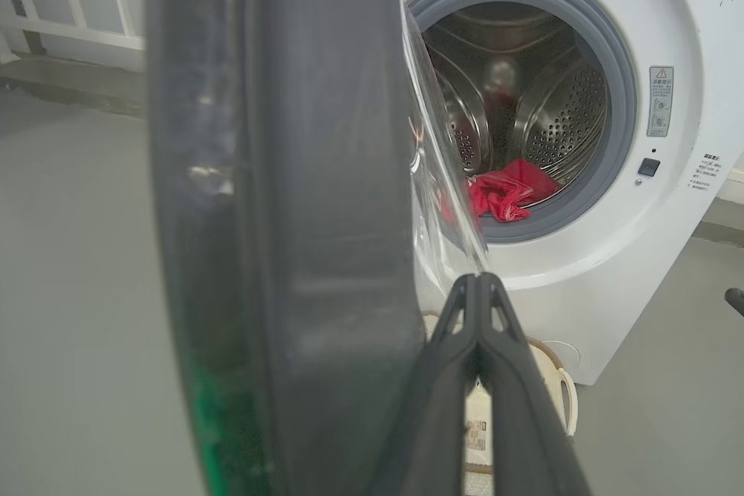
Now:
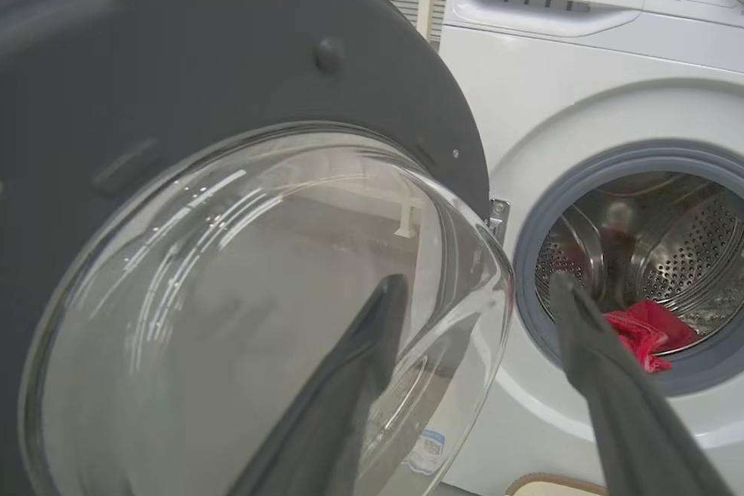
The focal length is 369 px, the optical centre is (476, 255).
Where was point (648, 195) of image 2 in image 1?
[527, 52]
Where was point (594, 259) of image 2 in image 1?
[479, 125]
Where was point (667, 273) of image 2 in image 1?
[550, 138]
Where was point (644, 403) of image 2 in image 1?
on the gripper
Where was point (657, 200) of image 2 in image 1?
[538, 59]
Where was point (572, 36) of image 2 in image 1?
out of view
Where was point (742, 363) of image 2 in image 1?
[584, 204]
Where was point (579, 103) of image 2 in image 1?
out of view
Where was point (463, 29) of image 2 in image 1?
out of view
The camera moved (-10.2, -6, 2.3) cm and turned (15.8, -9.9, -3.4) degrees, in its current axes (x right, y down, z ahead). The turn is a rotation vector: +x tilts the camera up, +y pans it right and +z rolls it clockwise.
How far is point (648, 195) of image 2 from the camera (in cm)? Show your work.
Same point in image 1: (527, 52)
Lens distortion: small
With the camera's turn undone = (527, 52) rotated by (-15.8, 9.9, 3.4) degrees = (594, 169)
Parallax in x = 594 - 648 = -54 px
Pixels from centre = 594 - 476 = 118 px
Depth = (focal length × move right - pixels from centre × move ahead) / parallax = (369 × (-10.2) - 118 × 2.3) / (-54) = (-3763.8 - 271.4) / (-54) = -4035.2 / (-54) = 74.7 cm
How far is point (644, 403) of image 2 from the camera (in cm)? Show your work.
Same point in image 1: it moves with the camera, so can't triangulate
Depth by eye ≈ 6.2 cm
